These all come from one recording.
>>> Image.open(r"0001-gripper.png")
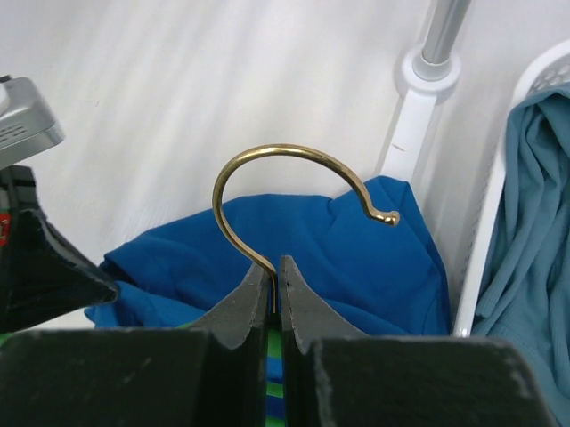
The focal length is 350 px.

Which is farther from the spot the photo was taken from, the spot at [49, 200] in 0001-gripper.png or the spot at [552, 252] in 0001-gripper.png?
The spot at [49, 200] in 0001-gripper.png

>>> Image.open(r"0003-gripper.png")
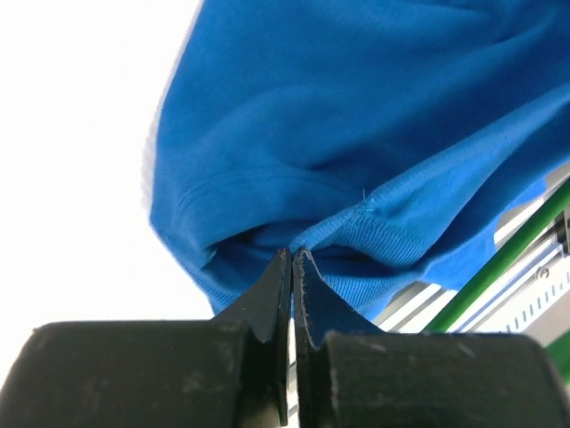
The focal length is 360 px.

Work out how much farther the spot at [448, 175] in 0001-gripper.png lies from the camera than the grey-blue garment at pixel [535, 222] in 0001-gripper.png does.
99 millimetres

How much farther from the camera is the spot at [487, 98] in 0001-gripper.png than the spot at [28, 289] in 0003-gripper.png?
181 millimetres

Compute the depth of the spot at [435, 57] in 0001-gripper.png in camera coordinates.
310 millimetres

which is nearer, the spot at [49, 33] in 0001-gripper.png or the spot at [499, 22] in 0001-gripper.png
The spot at [499, 22] in 0001-gripper.png

